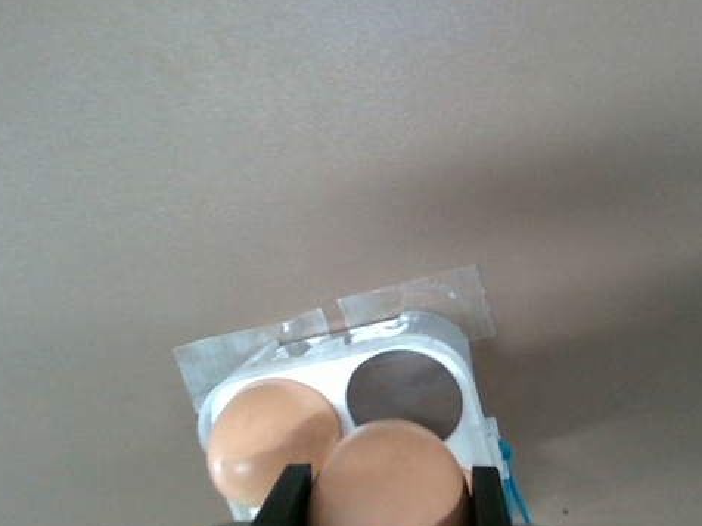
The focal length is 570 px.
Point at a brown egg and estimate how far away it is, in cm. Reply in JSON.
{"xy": [277, 423], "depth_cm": 16.7}
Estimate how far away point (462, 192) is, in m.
0.214
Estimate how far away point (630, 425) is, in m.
0.234
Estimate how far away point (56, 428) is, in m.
0.256
